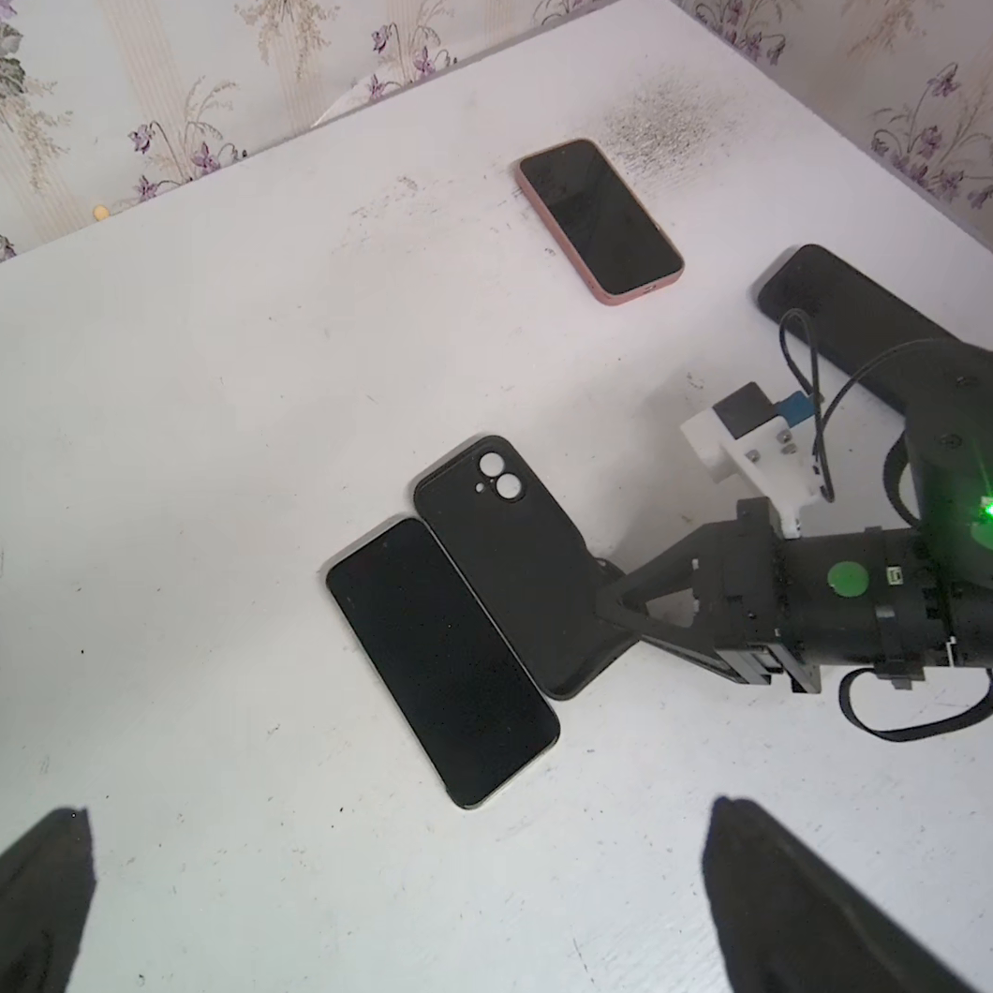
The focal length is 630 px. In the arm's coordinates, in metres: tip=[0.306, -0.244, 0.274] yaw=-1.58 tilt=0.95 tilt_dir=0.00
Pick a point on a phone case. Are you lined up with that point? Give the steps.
Phone case: at (531, 571)
Spot straight below the gripper: (409, 836)
Offset right in the image ≈ 0.075 m
Offset up in the image ≈ 0.133 m
Image right, in the arm's axes = (cos(yaw), sin(yaw)) = (cos(-1.58), sin(-1.58)) = (-0.009, -1.000)
Image up, in the arm's axes = (-sin(yaw), cos(yaw)) = (1.000, -0.009)
Move = offset right × image right + offset up × image up = 0.075 × (-0.009, -1.000) + 0.133 × (1.000, -0.009) = (0.132, -0.076) m
Target = tip + move = (0.306, -0.244) + (0.132, -0.076) = (0.438, -0.320) m
Length of the move = √(0.132² + (-0.076)²) = 0.152 m
Lined up (within 0.02 m)? 0.152 ≥ 0.02, so no
